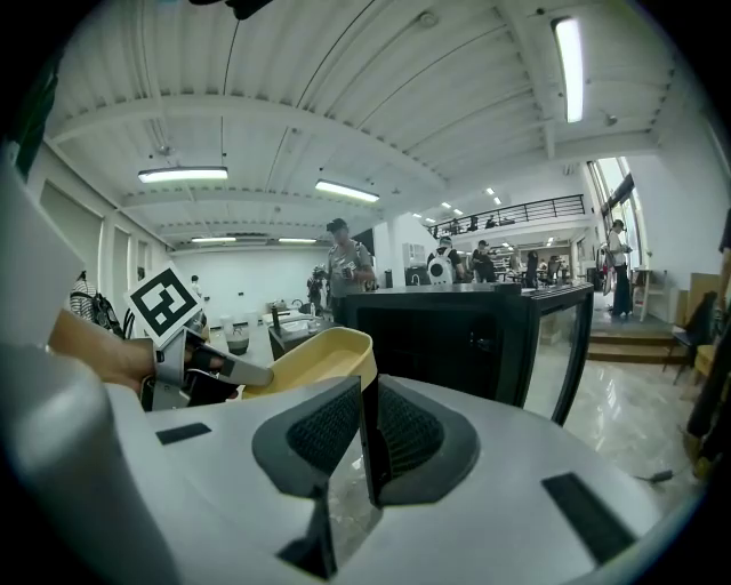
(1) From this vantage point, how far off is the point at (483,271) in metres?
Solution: Around 3.11 meters.
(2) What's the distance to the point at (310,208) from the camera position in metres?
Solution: Around 3.58 meters.
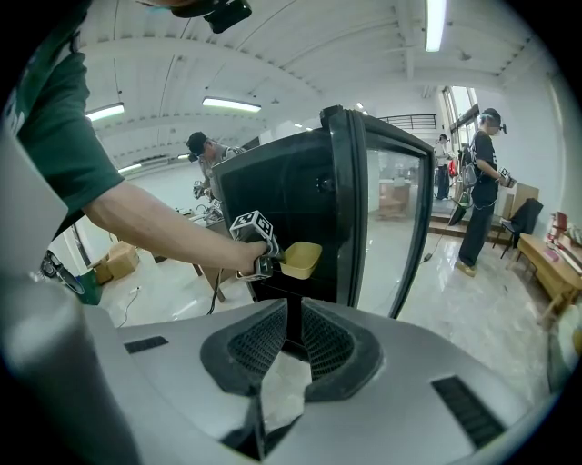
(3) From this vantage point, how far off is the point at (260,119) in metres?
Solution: Around 3.06 meters.
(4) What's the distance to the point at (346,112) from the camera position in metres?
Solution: Around 0.13 meters.
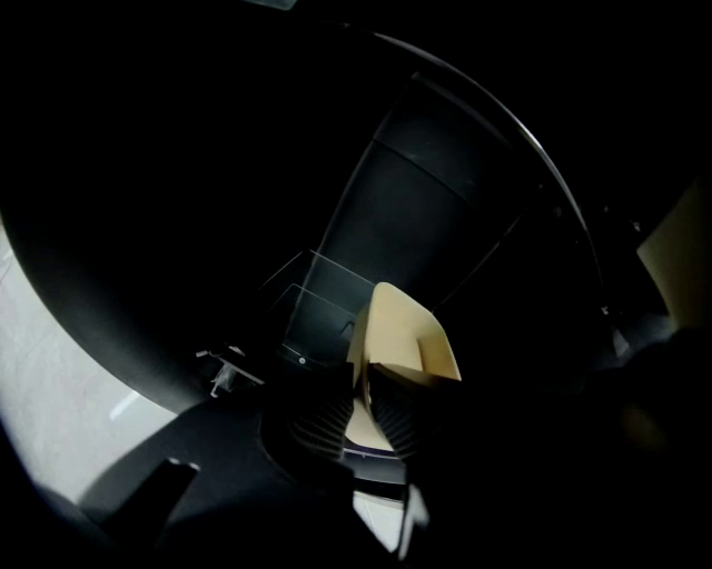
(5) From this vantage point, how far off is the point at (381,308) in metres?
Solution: Around 0.18 meters.
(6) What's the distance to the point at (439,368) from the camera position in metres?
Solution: Around 0.16 meters.
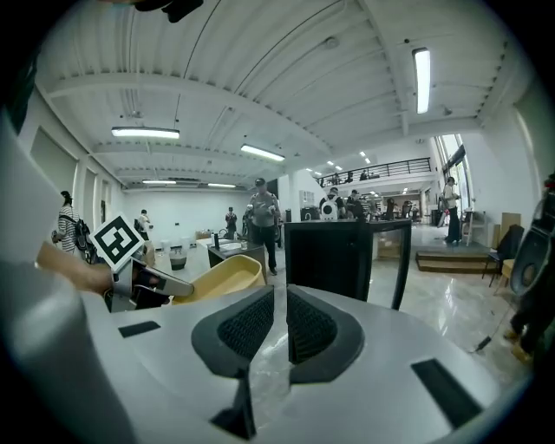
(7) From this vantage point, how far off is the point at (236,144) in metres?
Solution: Around 2.77 meters.
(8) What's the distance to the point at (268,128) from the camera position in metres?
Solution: Around 2.30 meters.
